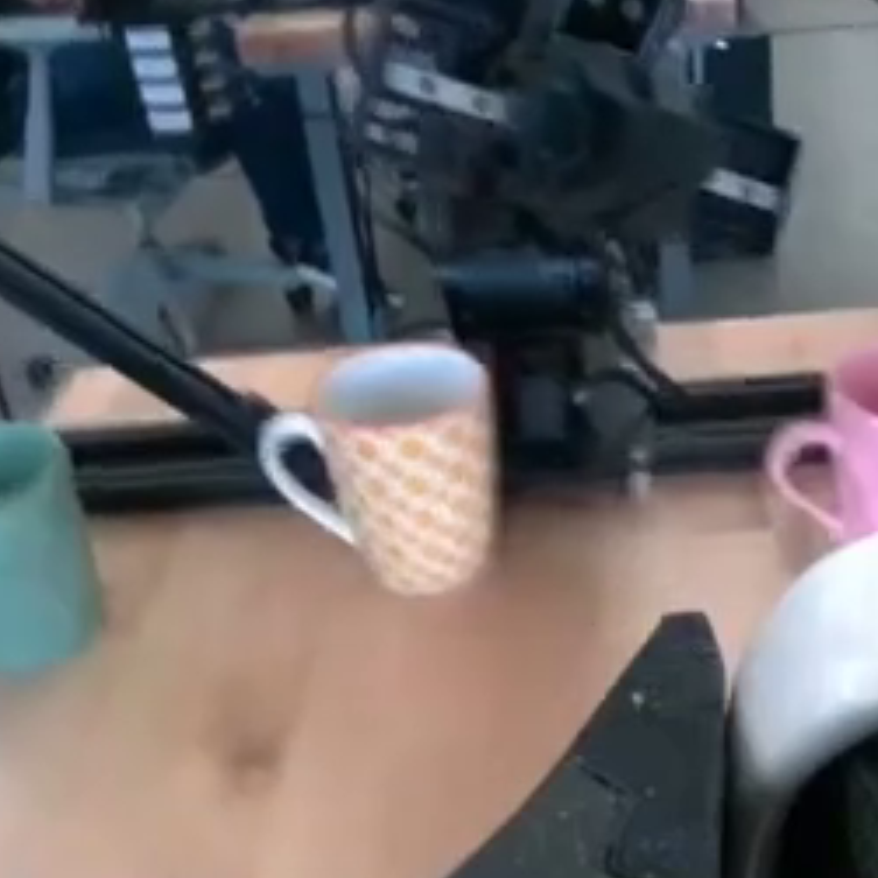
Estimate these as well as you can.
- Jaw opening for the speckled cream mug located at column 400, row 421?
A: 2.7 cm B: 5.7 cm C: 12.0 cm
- C
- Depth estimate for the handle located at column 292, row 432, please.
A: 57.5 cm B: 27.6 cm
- A
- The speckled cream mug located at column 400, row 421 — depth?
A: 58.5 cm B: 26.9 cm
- A
